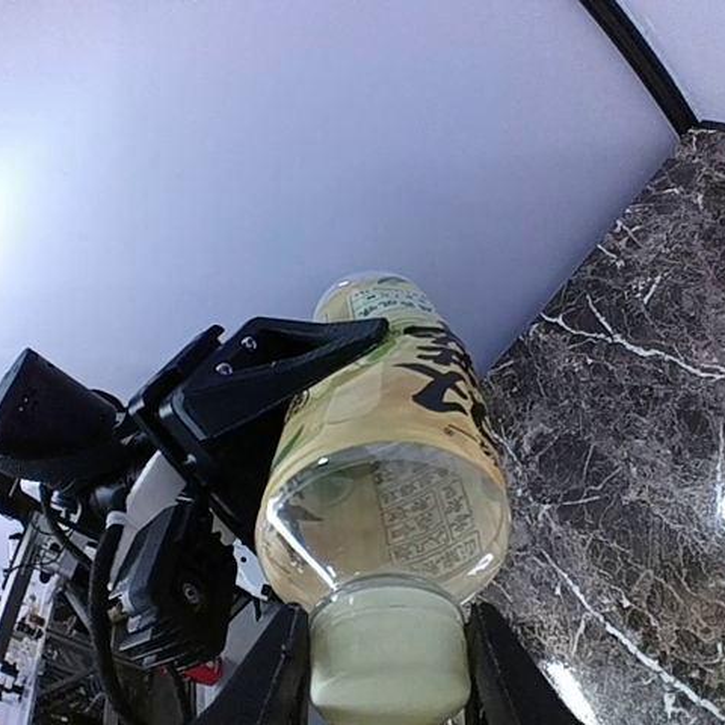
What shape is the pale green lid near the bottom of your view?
Round, like a short cylinder
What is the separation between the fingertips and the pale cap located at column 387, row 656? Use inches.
0.5
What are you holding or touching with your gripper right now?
A bottle, by its cap
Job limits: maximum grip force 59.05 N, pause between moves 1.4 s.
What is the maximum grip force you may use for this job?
59.05 N
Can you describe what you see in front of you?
A pale-capped bottle with a yellowish label and dark writing is held by black grippers, beside a dark marbled surface with white veins and a plain pale surface.
